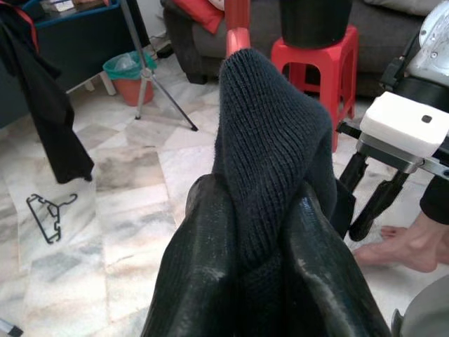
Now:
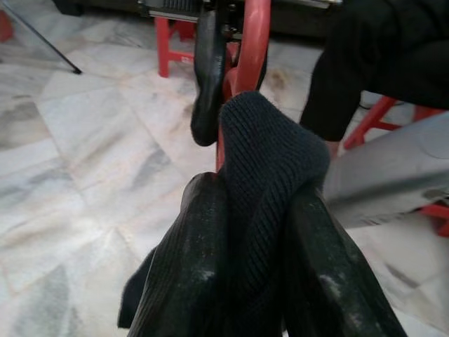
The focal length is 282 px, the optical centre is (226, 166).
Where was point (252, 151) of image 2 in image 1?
moved
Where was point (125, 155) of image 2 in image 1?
hidden
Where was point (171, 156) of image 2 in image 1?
hidden
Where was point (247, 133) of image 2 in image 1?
moved
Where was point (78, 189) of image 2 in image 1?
hidden
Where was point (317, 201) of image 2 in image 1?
on the gripper
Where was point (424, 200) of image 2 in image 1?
out of view
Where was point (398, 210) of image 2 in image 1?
out of view
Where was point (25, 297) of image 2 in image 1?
[118, 328]
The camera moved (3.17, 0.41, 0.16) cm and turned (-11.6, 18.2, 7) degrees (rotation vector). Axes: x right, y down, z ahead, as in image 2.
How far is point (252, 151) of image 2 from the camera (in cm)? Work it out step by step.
Same point in image 1: it moved, so can't triangulate
Estimated depth ≈ 7.2 cm
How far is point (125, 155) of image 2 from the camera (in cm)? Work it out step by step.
Same point in image 1: hidden, so can't triangulate
Estimated depth ≈ 104.0 cm
